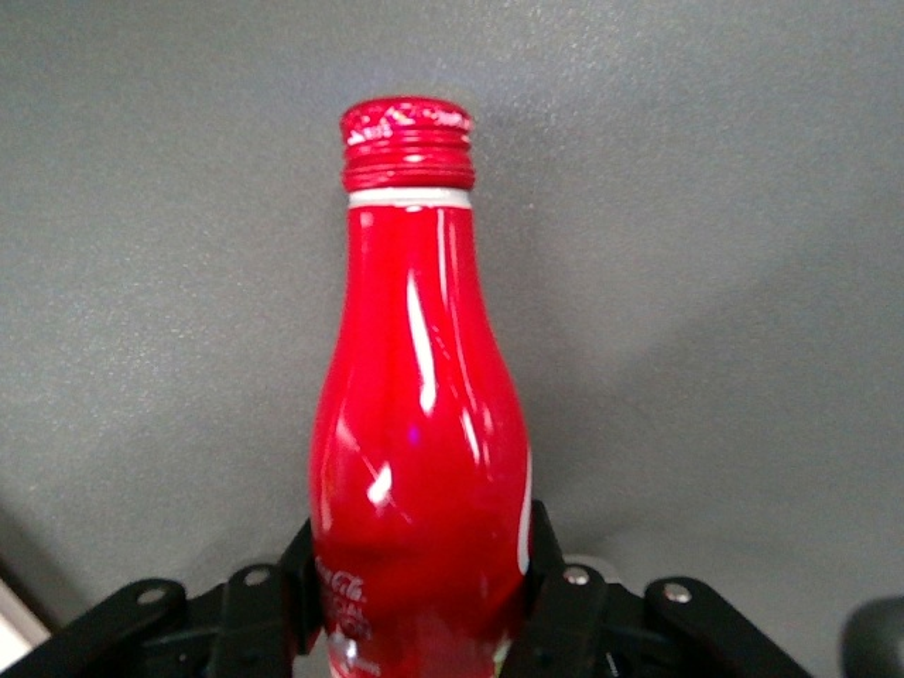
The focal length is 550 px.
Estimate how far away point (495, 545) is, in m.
0.105
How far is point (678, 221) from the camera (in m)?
0.145
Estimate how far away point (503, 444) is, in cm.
10.6
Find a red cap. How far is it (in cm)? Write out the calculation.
Location: (407, 126)
Opposite edges: (345, 145), (469, 142)
Span in pixels = sqrt((469 - 345)**2 + (145 - 142)**2) = 124 px
True span ~ 2.4 cm
Depth = focal length * true span / span in pixels = 550 * 2.4 / 124 = 10.6 cm
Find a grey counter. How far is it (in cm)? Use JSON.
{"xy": [735, 254], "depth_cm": 14.6}
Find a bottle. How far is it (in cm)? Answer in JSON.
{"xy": [420, 466], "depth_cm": 10.0}
